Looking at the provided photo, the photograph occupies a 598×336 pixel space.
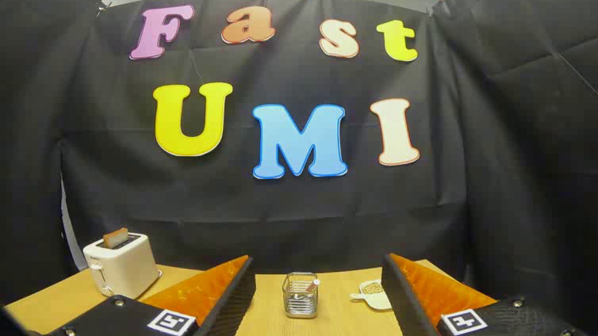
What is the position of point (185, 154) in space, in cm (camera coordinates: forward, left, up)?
(86.2, 40.5, 5.3)

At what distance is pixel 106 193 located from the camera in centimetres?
83.4

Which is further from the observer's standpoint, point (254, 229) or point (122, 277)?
point (254, 229)

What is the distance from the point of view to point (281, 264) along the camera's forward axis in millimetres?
830

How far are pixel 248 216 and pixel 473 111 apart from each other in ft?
2.974

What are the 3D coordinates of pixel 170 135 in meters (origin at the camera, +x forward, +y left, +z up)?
(0.864, 0.471, 0.132)

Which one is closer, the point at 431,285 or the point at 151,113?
the point at 431,285

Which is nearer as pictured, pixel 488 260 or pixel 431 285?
pixel 431 285

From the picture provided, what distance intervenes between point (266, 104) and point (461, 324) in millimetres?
899

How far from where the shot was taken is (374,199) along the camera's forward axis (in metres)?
0.835

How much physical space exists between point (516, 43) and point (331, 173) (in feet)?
2.711

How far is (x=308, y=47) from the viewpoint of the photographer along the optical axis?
2.976 ft

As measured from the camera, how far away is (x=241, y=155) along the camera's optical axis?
2.838 feet

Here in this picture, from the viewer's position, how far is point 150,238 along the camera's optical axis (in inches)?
32.76

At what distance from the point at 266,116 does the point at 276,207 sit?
0.352 metres

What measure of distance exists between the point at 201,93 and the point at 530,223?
3.955 feet

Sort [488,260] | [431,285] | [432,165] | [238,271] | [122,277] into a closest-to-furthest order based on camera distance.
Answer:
[431,285]
[238,271]
[122,277]
[488,260]
[432,165]

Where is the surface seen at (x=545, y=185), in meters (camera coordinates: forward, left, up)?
(0.483, -0.686, -0.070)

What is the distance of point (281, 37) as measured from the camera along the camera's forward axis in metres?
0.910

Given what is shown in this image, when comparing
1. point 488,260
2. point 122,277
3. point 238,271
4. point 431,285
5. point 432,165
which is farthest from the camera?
point 432,165

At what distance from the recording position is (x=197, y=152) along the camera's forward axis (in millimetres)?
864

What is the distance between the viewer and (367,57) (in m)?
0.910

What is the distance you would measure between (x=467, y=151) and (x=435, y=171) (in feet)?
0.506
